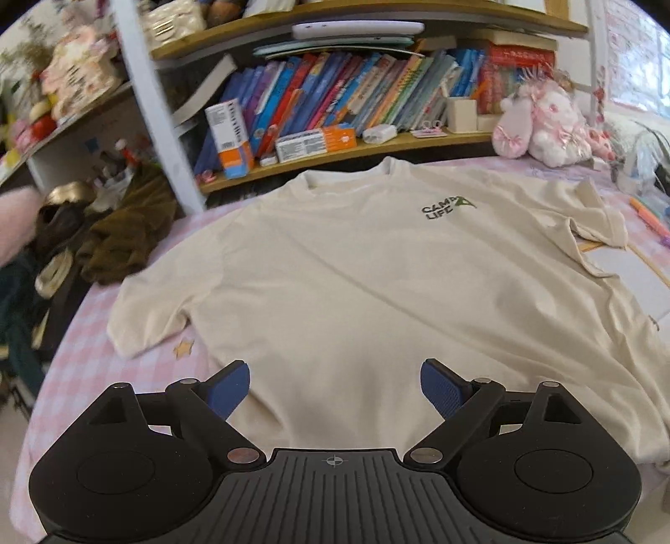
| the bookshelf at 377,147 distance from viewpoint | 0.53 m |
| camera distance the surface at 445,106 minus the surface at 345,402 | 0.31 m |
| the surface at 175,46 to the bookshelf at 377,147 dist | 0.41 m |
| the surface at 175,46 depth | 0.35 m |
